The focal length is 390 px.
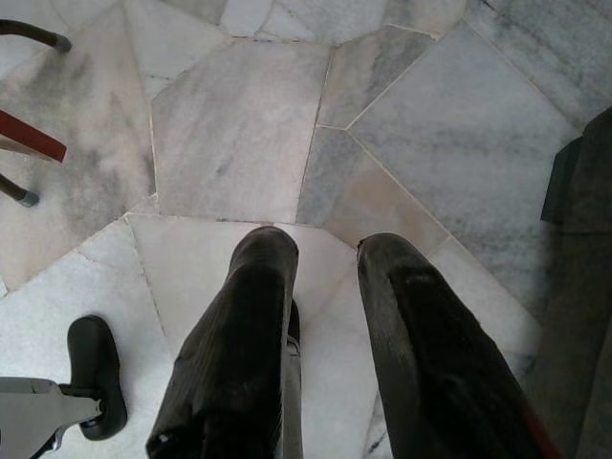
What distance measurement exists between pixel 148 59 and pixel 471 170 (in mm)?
589

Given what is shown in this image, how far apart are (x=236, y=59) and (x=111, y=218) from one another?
1.133 ft

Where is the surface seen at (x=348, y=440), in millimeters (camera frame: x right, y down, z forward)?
(77, 349, 628)

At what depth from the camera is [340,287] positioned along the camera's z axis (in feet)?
2.106

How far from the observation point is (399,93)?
0.661 m

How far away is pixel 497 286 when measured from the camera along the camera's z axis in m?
0.645

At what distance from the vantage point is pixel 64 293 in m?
0.644

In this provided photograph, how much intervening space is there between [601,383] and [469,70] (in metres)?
0.510

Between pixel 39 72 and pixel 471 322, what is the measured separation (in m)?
0.826

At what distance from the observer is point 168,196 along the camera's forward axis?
2.143 feet

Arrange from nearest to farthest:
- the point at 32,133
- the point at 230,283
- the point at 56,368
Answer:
the point at 230,283 < the point at 32,133 < the point at 56,368

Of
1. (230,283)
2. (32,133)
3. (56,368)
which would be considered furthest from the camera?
(56,368)

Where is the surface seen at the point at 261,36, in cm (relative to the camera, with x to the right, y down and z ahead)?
(-6.9, -33.0, 66.9)

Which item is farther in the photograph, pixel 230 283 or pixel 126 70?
pixel 126 70

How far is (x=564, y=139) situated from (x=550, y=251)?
198 mm

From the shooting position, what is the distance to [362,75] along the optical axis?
2.176ft

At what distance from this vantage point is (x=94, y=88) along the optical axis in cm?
66.7

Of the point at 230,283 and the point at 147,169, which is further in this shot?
the point at 147,169

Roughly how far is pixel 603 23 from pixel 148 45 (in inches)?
31.46

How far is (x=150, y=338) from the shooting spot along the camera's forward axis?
2.095 feet

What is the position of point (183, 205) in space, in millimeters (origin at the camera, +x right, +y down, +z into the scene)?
(-200, -36, 652)

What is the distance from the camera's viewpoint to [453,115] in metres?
0.660
